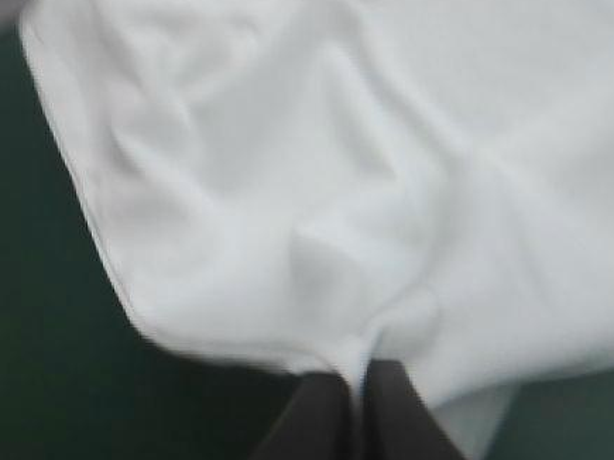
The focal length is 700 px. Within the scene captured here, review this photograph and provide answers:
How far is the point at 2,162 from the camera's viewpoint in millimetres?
313

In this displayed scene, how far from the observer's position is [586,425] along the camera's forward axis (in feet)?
0.82

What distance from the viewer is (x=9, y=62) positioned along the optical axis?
12.91 inches

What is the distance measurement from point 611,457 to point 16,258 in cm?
24.5

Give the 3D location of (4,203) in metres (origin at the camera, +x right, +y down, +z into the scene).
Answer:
(-0.127, -0.011, 0.307)

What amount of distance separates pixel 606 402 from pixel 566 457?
25mm

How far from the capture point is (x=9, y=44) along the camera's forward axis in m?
0.33

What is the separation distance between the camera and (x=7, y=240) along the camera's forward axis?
302 mm

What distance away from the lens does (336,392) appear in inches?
4.03

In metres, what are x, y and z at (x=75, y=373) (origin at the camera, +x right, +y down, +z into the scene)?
(-0.091, 0.056, 0.284)

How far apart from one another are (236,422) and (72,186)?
0.12 m

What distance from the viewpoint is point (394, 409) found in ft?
0.32

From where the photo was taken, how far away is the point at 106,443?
275mm

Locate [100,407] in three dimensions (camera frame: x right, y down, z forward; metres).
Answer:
(-0.079, 0.069, 0.279)

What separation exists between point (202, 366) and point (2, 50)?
0.574 feet

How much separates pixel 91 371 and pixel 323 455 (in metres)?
0.22

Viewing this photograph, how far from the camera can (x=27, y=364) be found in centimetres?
28.7
